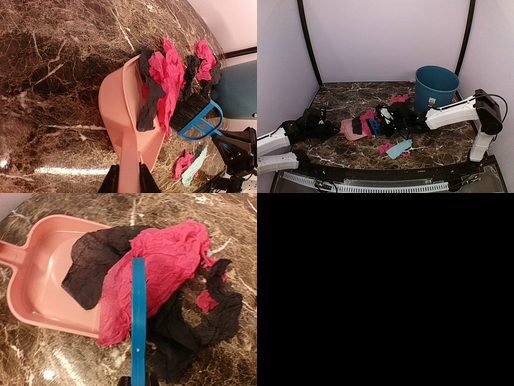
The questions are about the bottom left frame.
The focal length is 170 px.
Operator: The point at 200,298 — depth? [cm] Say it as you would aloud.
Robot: eighteen centimetres
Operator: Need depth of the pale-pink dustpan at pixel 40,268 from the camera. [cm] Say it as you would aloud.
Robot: twenty-one centimetres
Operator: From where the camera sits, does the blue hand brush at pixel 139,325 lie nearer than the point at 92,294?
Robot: yes
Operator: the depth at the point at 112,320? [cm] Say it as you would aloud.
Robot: eighteen centimetres
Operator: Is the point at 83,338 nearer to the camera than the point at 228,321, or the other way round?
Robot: the point at 228,321
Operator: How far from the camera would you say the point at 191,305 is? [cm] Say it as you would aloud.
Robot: nineteen centimetres
